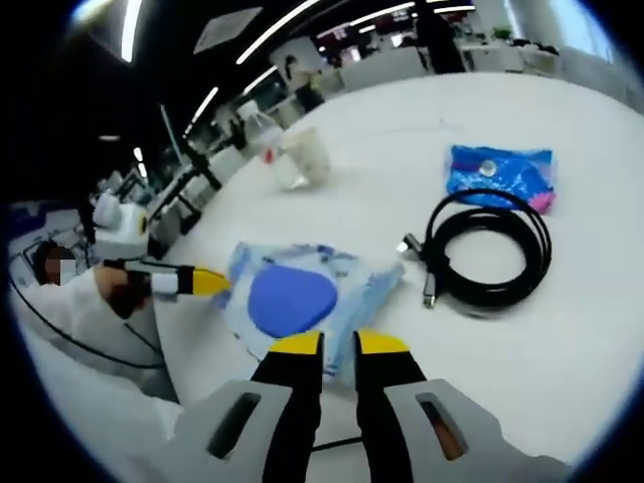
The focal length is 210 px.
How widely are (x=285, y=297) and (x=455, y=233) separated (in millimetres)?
167

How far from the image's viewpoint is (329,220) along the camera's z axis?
0.268 m

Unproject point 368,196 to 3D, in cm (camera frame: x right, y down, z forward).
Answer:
(4.5, -4.9, 26.5)

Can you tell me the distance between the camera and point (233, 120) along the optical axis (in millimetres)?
4064

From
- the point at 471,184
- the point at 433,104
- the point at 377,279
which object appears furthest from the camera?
the point at 433,104

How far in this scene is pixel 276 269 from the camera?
0.753 feet

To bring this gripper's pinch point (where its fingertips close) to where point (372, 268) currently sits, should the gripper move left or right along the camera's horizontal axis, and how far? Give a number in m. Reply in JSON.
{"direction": "right", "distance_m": 0.025}

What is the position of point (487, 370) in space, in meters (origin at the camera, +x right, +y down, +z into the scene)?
(0.100, 0.087, 0.089)

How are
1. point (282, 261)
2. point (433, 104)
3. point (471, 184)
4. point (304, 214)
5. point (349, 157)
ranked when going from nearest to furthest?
point (471, 184), point (282, 261), point (304, 214), point (349, 157), point (433, 104)

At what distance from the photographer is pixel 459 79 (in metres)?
0.490

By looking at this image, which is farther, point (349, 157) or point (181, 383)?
point (349, 157)

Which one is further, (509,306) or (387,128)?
(387,128)

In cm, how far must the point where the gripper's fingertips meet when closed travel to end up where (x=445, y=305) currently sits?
7.3

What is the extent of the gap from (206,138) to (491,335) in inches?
217.00

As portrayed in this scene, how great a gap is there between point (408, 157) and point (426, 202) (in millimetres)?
109

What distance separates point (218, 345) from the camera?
206mm

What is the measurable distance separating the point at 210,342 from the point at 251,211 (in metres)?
0.269

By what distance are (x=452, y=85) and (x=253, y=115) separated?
1.979 ft

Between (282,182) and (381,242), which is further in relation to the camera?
(282,182)

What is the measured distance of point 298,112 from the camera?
3.673m

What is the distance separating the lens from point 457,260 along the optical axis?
0.156m

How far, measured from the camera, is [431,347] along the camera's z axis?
0.122m

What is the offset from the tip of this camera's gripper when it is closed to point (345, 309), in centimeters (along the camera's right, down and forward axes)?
(-0.1, 0.3, 3.4)

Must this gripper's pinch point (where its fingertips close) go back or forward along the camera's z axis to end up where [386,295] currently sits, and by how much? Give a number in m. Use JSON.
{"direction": "forward", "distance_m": 0.036}

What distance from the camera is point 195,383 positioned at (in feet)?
0.576

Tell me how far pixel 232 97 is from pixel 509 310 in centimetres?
541.5

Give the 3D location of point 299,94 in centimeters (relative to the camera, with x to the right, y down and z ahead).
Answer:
(-57.0, -239.5, 300.9)
